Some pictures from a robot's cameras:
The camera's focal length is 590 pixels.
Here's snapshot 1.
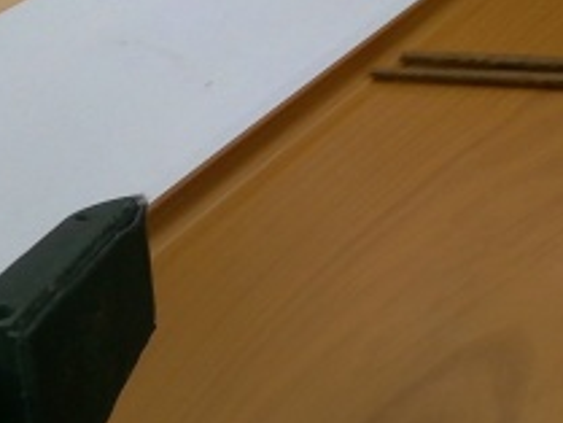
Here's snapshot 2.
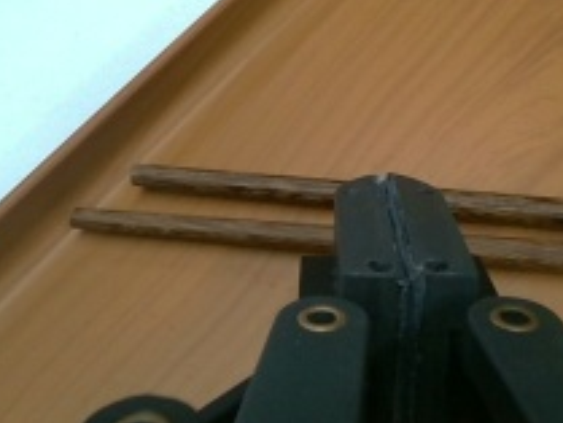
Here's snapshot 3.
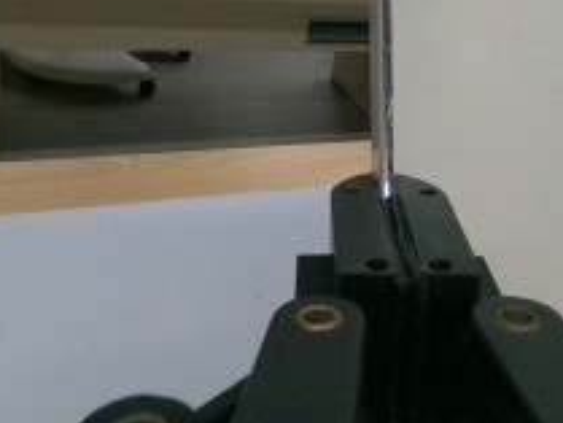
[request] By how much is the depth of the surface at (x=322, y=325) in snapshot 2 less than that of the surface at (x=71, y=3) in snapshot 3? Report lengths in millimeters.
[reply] 1188 mm
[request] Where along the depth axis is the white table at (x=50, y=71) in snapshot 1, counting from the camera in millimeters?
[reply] 313 mm
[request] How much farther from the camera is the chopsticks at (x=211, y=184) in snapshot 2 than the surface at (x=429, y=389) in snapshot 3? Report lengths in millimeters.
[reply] 55 mm
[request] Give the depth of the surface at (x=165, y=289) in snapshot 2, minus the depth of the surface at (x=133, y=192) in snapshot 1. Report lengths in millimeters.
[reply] -121 mm
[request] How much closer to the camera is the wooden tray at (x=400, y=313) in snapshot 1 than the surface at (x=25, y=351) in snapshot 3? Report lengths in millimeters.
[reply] 93 mm
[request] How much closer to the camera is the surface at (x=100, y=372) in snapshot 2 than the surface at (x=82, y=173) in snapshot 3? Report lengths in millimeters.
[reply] 312 mm
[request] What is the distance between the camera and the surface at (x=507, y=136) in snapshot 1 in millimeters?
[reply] 217 mm
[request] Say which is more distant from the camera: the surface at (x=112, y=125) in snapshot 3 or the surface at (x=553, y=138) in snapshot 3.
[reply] The surface at (x=112, y=125) in snapshot 3
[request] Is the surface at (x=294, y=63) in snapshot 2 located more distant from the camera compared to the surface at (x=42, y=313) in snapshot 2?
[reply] Yep
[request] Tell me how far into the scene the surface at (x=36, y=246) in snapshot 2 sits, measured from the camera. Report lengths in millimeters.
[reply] 130 mm
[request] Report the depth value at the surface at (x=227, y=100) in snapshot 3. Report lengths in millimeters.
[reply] 1904 mm
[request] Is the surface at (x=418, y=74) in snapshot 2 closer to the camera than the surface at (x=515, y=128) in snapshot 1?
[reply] Yep
